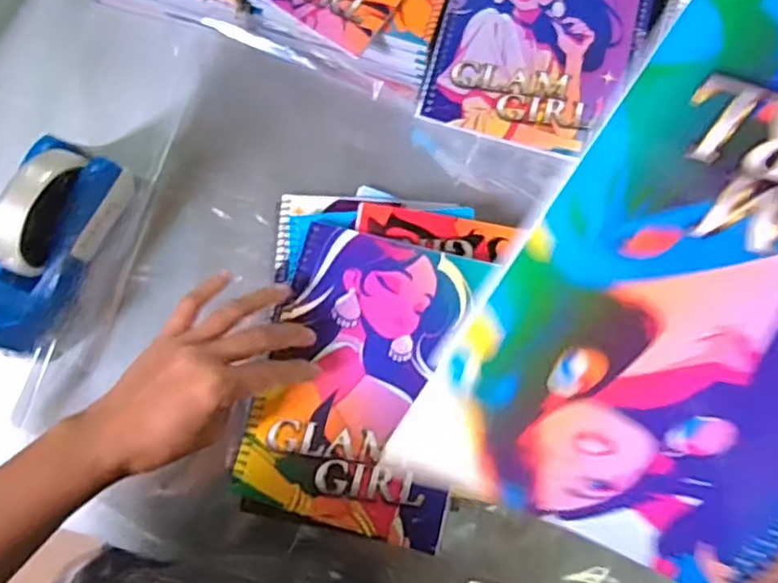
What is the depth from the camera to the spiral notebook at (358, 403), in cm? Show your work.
Opposite edges: (405, 241), (329, 528)
True size across the view: about 21.0 cm
Apparent size = sqrt((405 - 329)^2 + (528 - 241)^2) = 297 px
Focal length: about 620 px
Distance from the camera = focal length * true size / apparent size = 620 * 21.0 / 297 = 43.8 cm
